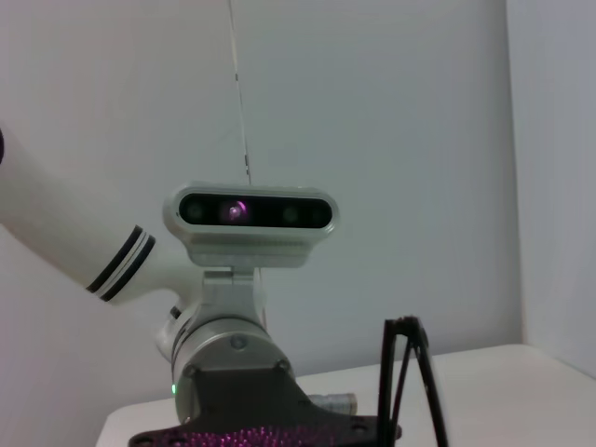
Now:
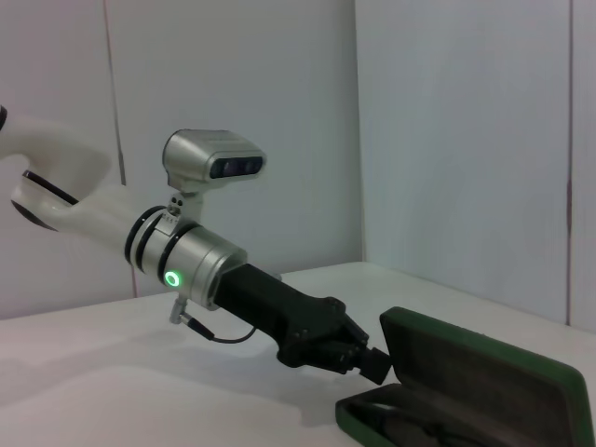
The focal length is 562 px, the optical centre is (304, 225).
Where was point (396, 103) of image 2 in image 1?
[571, 172]
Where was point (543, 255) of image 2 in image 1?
out of view
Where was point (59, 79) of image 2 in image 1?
[206, 168]
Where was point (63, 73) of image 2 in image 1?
[210, 162]
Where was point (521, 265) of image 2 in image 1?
out of view
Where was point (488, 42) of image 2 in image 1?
out of view
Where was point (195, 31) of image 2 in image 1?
[337, 106]
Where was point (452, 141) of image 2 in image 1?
out of view
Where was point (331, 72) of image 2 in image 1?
[491, 131]
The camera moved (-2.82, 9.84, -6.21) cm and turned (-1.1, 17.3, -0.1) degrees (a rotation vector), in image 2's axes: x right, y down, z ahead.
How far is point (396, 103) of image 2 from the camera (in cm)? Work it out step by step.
In image 1: (571, 172)
Lens distortion: small
Without the rotation = (571, 172) rotated by (1.1, -17.3, 0.1) degrees = (384, 166)
Shift in y = 166 - 103 = 63 px
Pixels from centre = 166 - 225 = -59 px
Depth = (focal length * move down - pixels from centre * move ahead) / shift = (562 * 9.84 - (-59) * (-6.21)) / 63 = (5530.08 - 366.39) / 63 = 5163.69 / 63 = 82.0 cm
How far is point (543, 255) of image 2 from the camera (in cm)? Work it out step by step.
In image 1: out of view, so can't triangulate
Depth by eye ~ 60.8 cm
